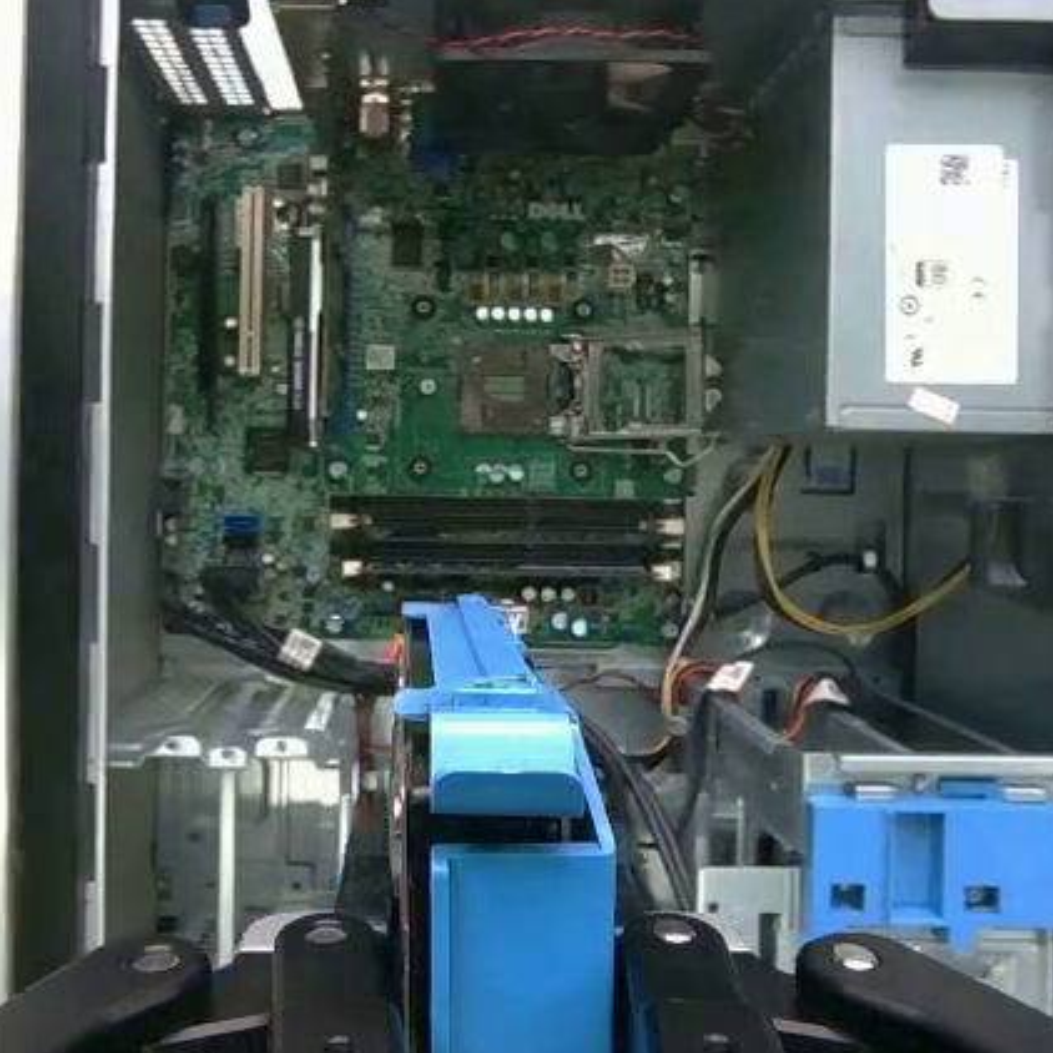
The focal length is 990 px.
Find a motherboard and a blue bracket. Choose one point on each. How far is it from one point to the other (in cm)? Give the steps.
Motherboard: pixel (432, 360), depth: about 46.4 cm
Blue bracket: pixel (954, 862), depth: about 30.9 cm
Difference across the image: about 24.0 cm
Depth difference = 46.4 - 30.9 = 15.5 cm
Distance = sqrt(difference across the image^2 + depth difference^2) = sqrt(24.0^2 + 15.5^2) = 28.6 cm
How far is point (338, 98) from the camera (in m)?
0.44
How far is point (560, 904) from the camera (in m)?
0.11
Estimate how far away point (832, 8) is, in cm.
32.0
